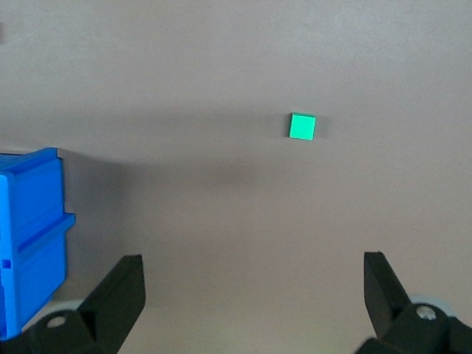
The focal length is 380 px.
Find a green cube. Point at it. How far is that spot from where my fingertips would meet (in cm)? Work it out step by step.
Where the fingertips would meet: pixel (254, 259), depth ≈ 16.4 cm
Green cube: pixel (303, 122), depth ≈ 57.3 cm
Forward = object depth - fingertip depth = 57.3 - 16.4 = 40.9 cm
Right of the fingertips ≈ 4.8 cm
Down from the fingertips ≈ -6.1 cm
Distance = √(forward² + right² + down²) = √(40.9² + 4.8² + (-6.1)²) = 41.6 cm
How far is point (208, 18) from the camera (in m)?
0.577
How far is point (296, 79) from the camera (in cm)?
58.8
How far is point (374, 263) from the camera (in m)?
0.138
